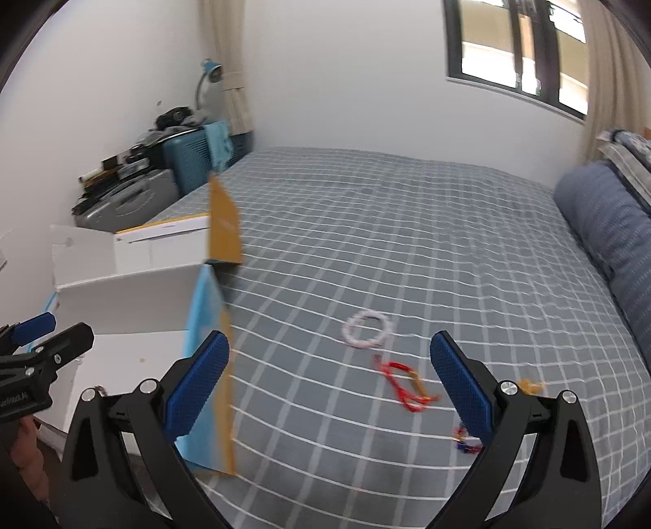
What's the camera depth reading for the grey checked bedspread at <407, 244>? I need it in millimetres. 553 millimeters.
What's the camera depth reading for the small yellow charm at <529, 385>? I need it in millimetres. 235 millimeters.
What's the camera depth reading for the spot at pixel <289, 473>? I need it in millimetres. 190 millimeters.
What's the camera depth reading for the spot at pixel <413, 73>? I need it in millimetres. 791 millimeters.
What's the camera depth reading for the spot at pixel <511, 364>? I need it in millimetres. 274 millimeters.
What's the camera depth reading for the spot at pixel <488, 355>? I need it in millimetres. 295 millimeters.
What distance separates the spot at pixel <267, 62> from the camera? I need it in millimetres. 918 millimeters.
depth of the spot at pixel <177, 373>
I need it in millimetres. 70 millimeters.
